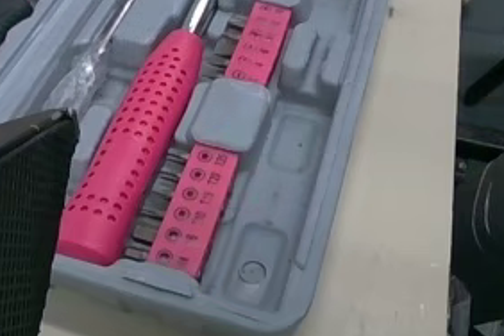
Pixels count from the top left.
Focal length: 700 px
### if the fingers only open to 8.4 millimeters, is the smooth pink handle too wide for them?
Yes

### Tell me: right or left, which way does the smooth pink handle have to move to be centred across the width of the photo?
Right

